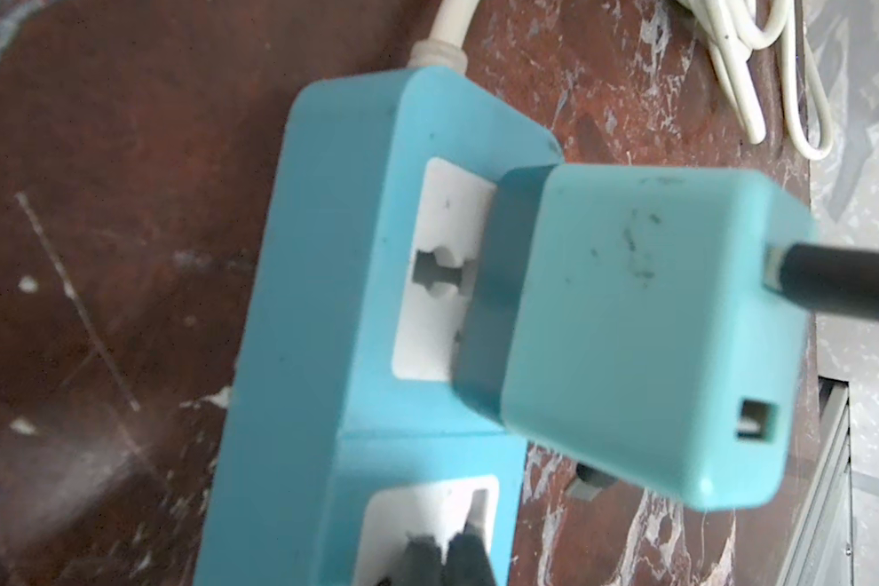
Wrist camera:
**Question:** Camera distance of the teal plug block near column 635, row 346, in cm? Answer in a sentence.
**Answer:** That's 8.1 cm.

**Question:** Looking at the picture, what's the actual width of the teal plug block near column 635, row 346, in cm? Tell me briefly.
**Answer:** Close to 4.8 cm.

